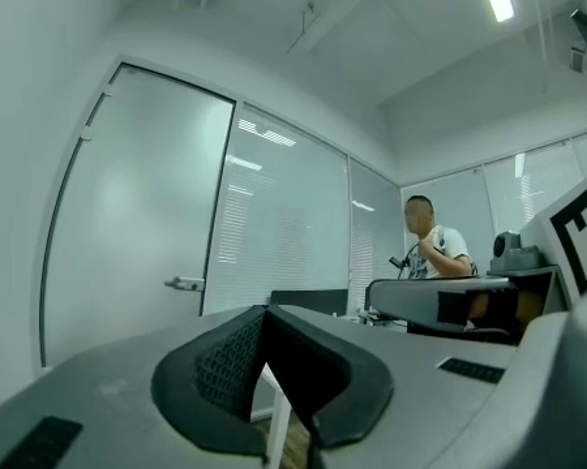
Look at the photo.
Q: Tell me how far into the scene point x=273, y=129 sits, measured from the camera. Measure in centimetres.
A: 146.2
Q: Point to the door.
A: x=133, y=257
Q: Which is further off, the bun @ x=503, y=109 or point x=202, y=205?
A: not found
